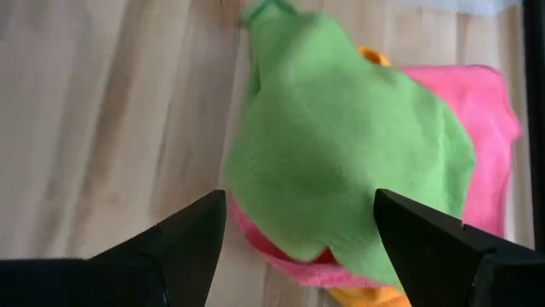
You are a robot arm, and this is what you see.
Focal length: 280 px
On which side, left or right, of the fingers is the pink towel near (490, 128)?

right

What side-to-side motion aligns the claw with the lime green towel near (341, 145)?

right: 0.7 in

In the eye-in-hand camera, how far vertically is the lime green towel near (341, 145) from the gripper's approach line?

up: 0.7 in

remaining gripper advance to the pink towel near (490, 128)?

approximately 6.1 in

